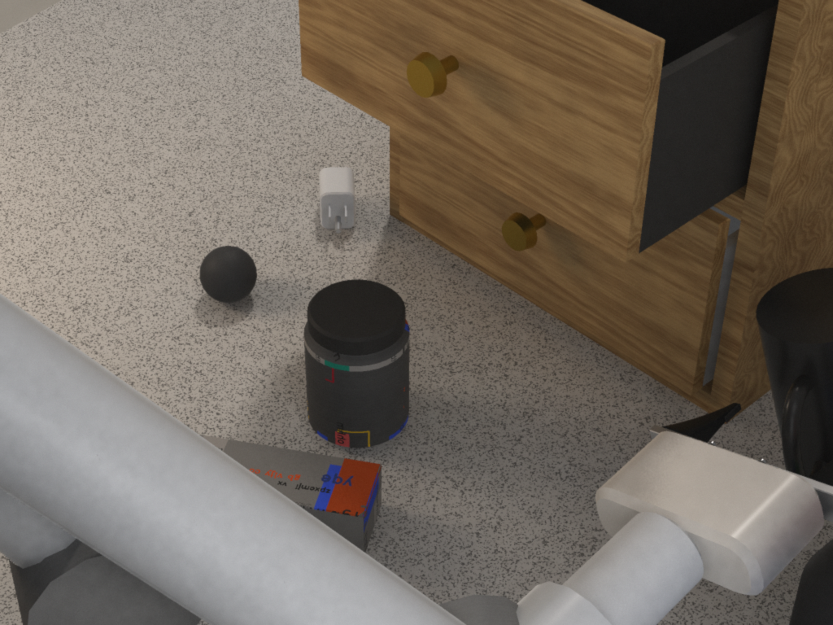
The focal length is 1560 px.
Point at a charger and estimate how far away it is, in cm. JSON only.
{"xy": [337, 198], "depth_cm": 122.9}
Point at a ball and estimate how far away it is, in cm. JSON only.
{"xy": [228, 274], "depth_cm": 114.6}
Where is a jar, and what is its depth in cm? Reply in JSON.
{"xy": [357, 363], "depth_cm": 100.1}
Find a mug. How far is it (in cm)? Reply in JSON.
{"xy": [800, 365], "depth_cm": 86.4}
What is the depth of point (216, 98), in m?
1.402
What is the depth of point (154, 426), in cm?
64.4
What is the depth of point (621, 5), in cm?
104.5
